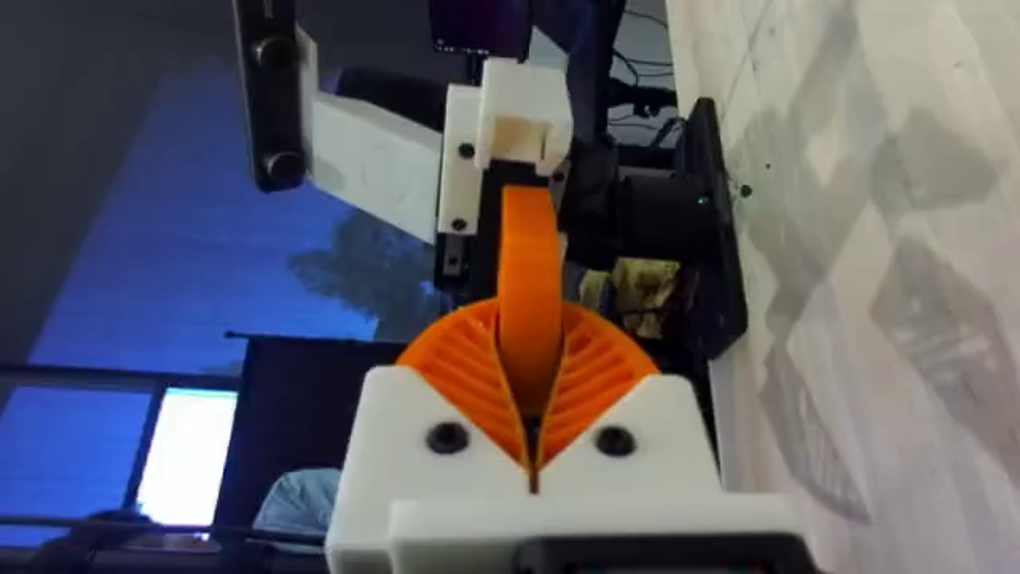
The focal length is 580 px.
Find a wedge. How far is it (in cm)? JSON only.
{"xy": [528, 295], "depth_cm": 17.1}
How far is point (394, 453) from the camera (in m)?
0.134
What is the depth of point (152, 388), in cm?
230.0
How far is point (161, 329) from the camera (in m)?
2.376
